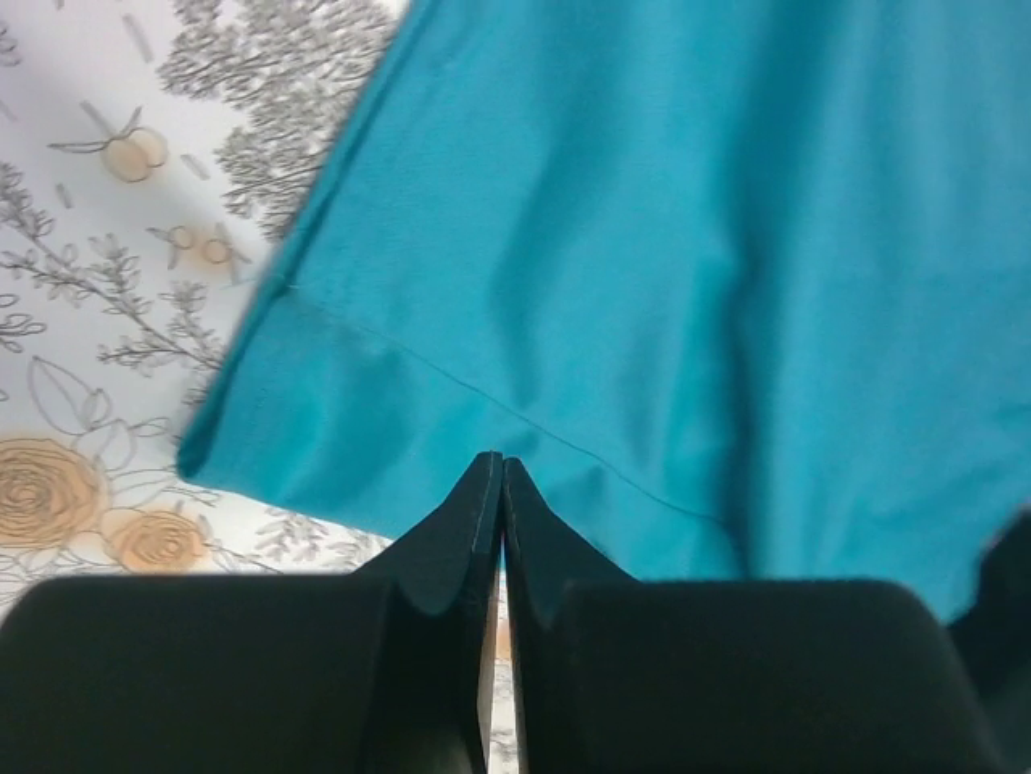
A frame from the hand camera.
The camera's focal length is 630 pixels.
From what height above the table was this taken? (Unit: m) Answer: ~0.194 m.
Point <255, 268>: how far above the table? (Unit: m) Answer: ~0.000 m.
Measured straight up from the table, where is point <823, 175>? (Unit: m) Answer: ~0.018 m.
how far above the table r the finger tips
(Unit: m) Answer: ~0.078 m.
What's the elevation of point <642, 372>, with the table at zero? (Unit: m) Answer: ~0.015 m.
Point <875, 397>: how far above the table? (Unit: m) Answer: ~0.016 m.
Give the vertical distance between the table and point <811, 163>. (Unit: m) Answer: ~0.016 m.
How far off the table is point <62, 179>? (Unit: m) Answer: ~0.000 m.
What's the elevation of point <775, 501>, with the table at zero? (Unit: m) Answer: ~0.024 m.
